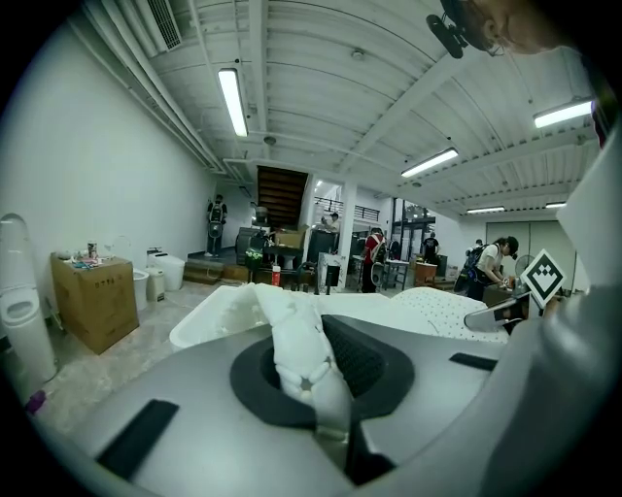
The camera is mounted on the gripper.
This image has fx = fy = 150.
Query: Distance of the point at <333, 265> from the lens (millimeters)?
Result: About 2811 millimeters.
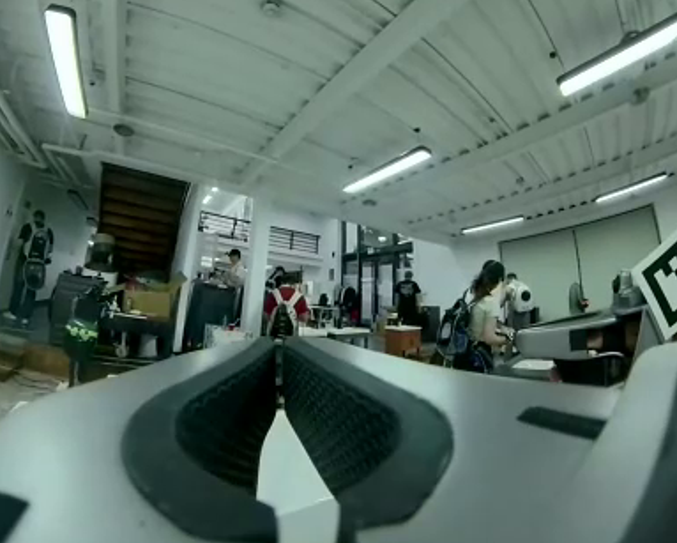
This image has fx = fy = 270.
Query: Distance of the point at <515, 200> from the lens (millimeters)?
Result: About 4236 millimeters.
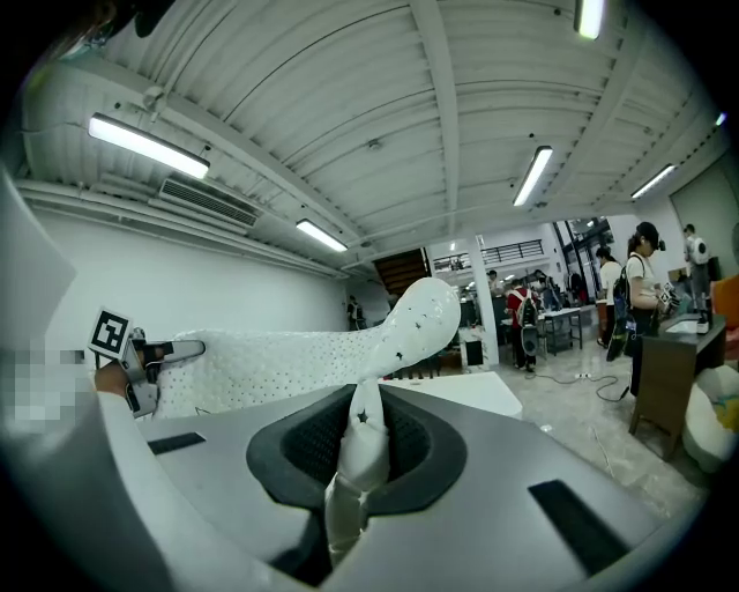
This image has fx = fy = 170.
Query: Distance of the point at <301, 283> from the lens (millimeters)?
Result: About 3718 millimeters.
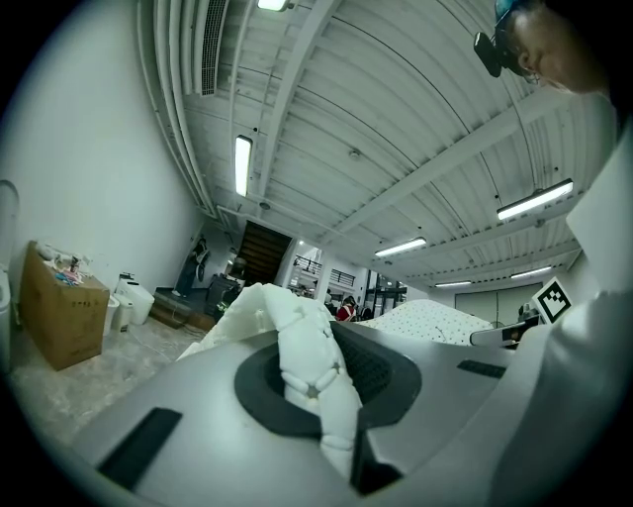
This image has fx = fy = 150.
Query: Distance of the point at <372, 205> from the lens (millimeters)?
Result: About 2177 millimeters.
